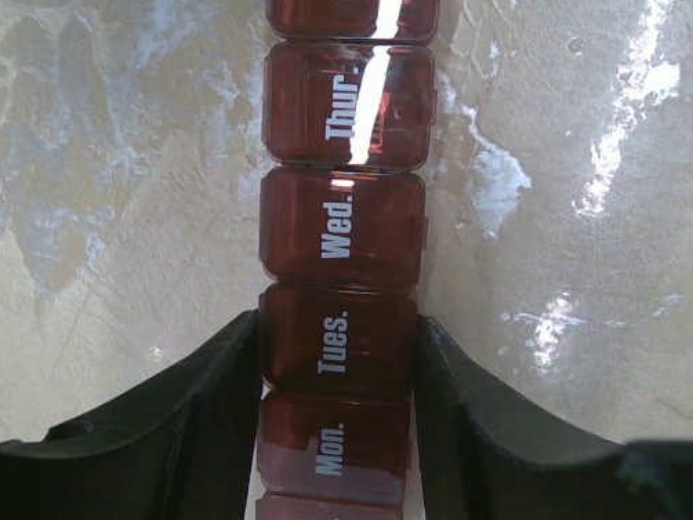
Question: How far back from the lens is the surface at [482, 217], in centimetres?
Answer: 14.3 cm.

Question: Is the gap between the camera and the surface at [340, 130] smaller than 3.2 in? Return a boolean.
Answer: False

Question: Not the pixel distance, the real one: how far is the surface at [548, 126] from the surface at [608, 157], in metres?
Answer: 0.017 m.

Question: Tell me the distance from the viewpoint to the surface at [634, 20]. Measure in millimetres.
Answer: 127 mm.

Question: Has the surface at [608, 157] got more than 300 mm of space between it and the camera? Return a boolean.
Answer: False

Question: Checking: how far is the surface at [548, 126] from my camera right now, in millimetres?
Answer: 135 mm.

